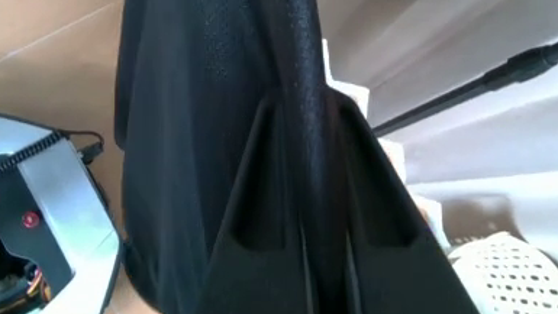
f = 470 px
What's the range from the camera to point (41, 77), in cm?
Maybe 104.3 centimeters.

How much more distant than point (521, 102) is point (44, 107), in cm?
19.2 centimeters behind.

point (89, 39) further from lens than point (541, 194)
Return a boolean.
True

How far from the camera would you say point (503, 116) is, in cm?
I'd say 90.0 centimeters.

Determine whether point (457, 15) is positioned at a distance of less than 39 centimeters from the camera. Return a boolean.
False

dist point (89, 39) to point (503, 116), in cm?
Close to 93.3 centimeters.

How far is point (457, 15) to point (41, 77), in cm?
It's about 91.0 centimeters.

